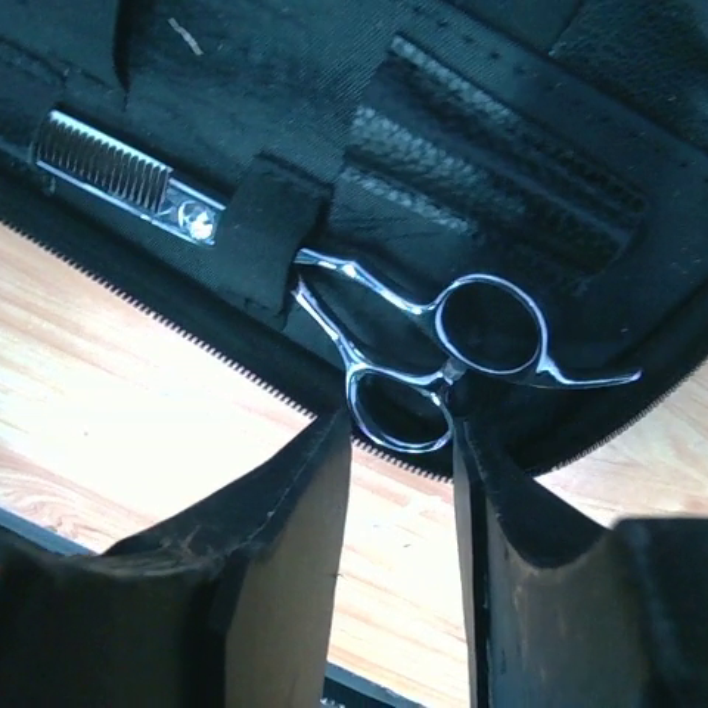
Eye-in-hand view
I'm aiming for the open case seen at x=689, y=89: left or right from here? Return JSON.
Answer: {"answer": "right"}
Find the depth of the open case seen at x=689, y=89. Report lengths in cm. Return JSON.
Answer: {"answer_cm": 10.4}
